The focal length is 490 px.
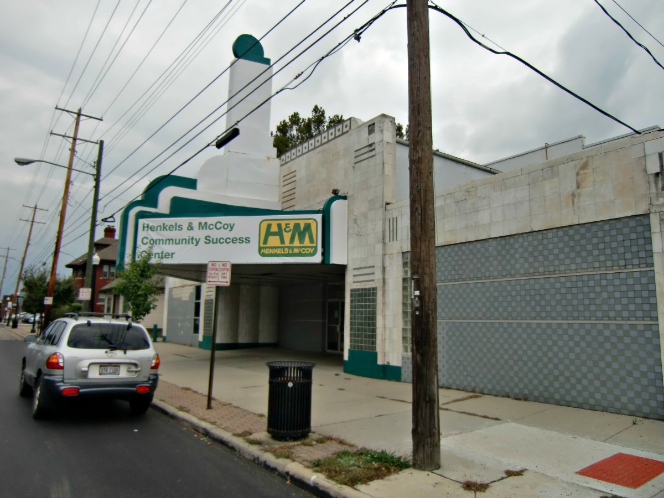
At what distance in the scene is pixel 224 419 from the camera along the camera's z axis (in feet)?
27.3

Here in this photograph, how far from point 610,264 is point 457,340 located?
12.1 feet

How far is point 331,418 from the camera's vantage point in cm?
845

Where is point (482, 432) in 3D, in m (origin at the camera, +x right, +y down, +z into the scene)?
(2.25, 2.75, 7.33)

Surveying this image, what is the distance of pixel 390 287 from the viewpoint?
1286 cm

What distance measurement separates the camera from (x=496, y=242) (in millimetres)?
10422

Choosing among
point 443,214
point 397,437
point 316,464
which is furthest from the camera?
point 443,214

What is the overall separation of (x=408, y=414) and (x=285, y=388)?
285 centimetres

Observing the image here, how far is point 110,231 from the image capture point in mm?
57281

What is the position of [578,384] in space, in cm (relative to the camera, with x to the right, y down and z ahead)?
(436, 239, 866)

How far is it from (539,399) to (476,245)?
3.41m

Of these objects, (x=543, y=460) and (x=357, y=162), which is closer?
(x=543, y=460)

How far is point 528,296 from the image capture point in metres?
9.67

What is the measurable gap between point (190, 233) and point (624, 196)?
11.7 meters

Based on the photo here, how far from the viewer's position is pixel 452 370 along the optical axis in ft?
36.3

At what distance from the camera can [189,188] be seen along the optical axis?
1759 cm

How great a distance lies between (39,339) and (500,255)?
9.73 meters

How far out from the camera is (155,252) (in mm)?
15477

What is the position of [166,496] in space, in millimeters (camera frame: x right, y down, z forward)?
(-1728, 2591, 5117)

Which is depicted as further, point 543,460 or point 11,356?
point 11,356

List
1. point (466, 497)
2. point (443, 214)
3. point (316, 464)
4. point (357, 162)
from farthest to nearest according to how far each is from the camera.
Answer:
point (357, 162)
point (443, 214)
point (316, 464)
point (466, 497)

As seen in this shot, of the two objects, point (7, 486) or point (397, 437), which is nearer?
point (7, 486)

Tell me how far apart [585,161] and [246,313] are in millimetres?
16587
